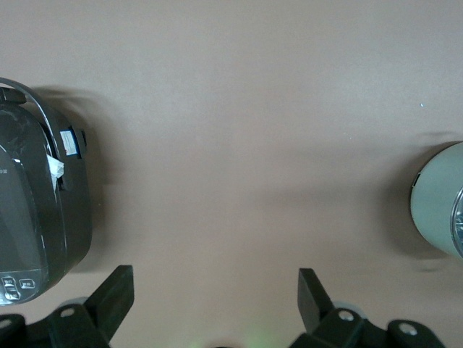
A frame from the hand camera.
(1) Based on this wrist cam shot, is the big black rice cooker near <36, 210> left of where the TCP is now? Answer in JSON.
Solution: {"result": true}
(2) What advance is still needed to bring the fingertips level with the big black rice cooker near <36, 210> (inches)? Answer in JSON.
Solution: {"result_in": 10.9}
